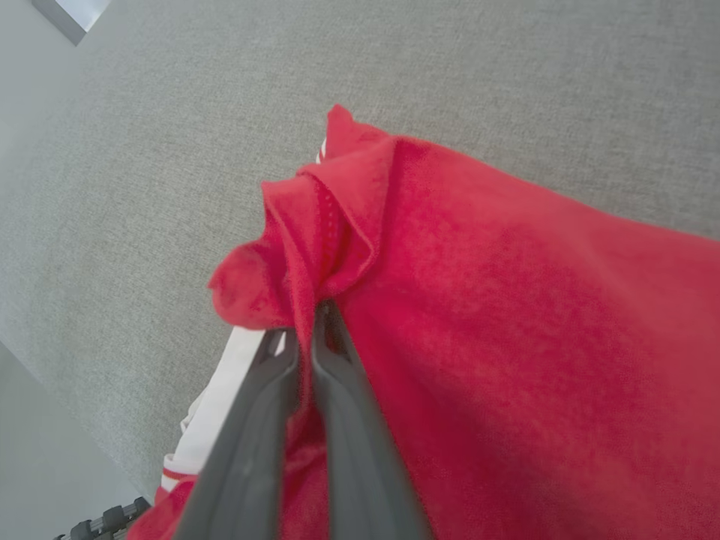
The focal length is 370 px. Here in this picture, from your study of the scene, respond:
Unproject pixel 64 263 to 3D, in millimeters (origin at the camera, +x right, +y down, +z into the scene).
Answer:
(-230, -6, 262)

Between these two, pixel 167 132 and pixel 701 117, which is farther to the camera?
pixel 167 132

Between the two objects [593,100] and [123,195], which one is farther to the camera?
[123,195]

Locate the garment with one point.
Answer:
[514, 338]

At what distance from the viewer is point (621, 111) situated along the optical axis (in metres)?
0.156

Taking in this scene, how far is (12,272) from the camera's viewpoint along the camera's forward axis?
0.949 feet

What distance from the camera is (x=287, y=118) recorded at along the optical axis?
0.220 meters

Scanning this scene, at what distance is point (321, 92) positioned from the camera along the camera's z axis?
0.718 ft

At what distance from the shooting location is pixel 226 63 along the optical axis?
267mm

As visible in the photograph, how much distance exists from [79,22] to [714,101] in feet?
4.179

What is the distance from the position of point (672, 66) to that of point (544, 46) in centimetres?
5.0

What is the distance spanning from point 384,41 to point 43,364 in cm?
30.7

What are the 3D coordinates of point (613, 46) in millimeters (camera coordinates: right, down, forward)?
(107, -94, 170)

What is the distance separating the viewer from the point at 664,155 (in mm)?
144

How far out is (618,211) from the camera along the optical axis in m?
0.141

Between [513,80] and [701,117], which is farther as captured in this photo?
[513,80]

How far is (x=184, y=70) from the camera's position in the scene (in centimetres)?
28.8

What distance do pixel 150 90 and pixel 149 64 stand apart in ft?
0.143
